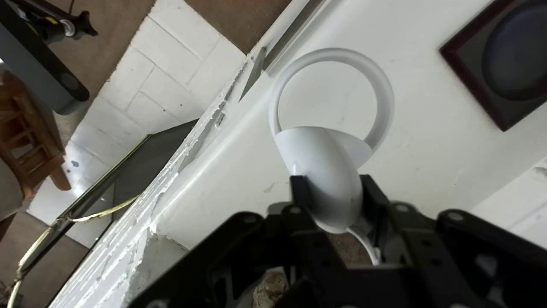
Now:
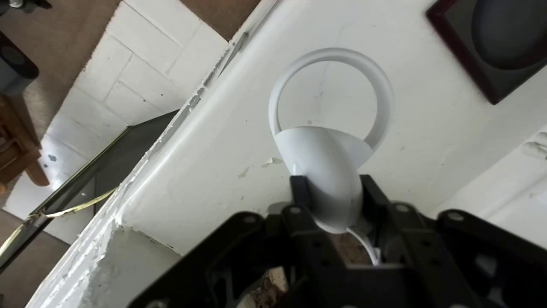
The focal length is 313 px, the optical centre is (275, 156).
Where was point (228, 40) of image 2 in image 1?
[246, 54]
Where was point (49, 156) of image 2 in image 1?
[72, 162]
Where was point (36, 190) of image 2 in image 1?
[58, 194]
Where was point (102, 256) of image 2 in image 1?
[140, 262]
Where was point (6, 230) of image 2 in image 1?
[29, 233]
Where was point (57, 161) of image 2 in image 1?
[79, 166]
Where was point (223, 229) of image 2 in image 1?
on the gripper
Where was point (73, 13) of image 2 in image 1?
[100, 28]
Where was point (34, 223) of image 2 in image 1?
[59, 227]
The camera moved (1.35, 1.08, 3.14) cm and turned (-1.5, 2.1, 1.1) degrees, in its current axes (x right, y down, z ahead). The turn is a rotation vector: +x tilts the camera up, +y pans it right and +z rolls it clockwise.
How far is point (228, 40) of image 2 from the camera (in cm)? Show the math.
In image 1: (246, 54)
Lens distortion: small
Without the rotation = (246, 54) rotated by (1.5, -2.1, -1.1) degrees = (232, 45)
Parallax in y = 45 - 40 = 5 px, too small to triangulate
Depth ≈ 144.4 cm
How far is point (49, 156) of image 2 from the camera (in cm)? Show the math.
In image 1: (72, 162)
Lens distortion: small
Without the rotation = (72, 162) rotated by (1.5, -2.1, -1.1) degrees = (55, 158)
Parallax in x = 55 - 49 = 6 px, too small to triangulate
Depth ≈ 170.4 cm
